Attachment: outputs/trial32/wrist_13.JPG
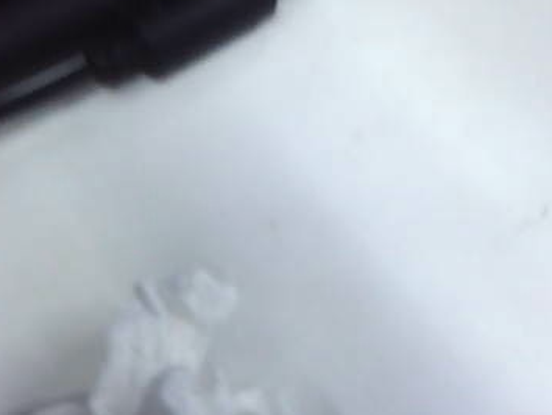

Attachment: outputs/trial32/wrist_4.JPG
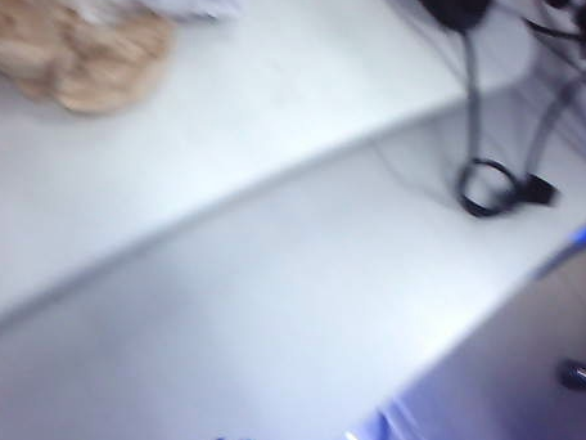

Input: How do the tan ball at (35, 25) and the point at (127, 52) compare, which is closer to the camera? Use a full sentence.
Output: From the camera's viewpoint, the closer of the tan ball at (35, 25) and the point at (127, 52) is the tan ball at (35, 25).
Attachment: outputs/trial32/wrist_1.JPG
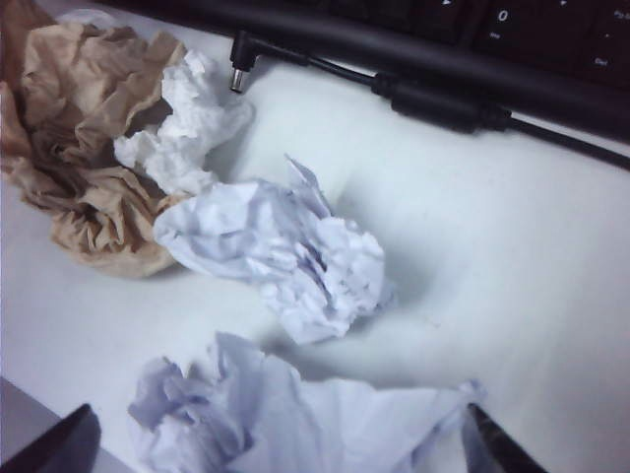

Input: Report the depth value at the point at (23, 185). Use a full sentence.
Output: Relative to the camera, the point at (23, 185) sits at a depth of 16.9 cm.
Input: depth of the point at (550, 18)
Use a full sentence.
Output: Seen from the camera, the point at (550, 18) lies at a depth of 17.0 cm.
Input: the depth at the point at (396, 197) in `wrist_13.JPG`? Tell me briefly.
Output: The depth of the point at (396, 197) in `wrist_13.JPG` is 15.5 cm.
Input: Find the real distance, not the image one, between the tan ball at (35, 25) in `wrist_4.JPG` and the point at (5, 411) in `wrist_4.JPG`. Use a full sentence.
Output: The distance from the tan ball at (35, 25) in `wrist_4.JPG` to the point at (5, 411) in `wrist_4.JPG` is 17.1 cm.
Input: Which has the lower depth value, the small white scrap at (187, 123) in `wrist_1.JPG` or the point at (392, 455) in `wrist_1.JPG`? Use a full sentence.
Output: Between the point at (392, 455) in `wrist_1.JPG` and the small white scrap at (187, 123) in `wrist_1.JPG`, the nearer to the camera turns out to be the point at (392, 455) in `wrist_1.JPG`.
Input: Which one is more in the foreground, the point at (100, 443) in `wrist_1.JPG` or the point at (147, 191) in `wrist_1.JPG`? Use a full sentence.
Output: Comparing the point at (100, 443) in `wrist_1.JPG` with the point at (147, 191) in `wrist_1.JPG`, the nearer to the camera is the point at (100, 443) in `wrist_1.JPG`.
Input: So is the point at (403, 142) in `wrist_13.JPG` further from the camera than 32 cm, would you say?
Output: no
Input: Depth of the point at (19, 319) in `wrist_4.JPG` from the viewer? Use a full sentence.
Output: The range from the camera to the point at (19, 319) in `wrist_4.JPG` is 28.2 cm.
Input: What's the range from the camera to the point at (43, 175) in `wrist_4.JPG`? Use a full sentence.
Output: The depth at the point at (43, 175) in `wrist_4.JPG` is 26.7 cm.
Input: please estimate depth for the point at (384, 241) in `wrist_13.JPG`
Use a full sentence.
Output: Looking through the camera, the point at (384, 241) in `wrist_13.JPG` is about 15.1 cm away.
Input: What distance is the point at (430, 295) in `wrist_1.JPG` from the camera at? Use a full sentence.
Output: The image puts the point at (430, 295) in `wrist_1.JPG` at a depth of 16.9 cm.
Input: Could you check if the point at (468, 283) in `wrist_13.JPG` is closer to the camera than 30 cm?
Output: yes
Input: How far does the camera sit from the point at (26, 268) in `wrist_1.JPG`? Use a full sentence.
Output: The z-distance from the camera to the point at (26, 268) in `wrist_1.JPG` is 20.6 cm.
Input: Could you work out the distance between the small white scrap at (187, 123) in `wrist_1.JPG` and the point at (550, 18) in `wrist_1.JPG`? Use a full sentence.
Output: The straight-line distance between the small white scrap at (187, 123) in `wrist_1.JPG` and the point at (550, 18) in `wrist_1.JPG` is 14.9 cm.
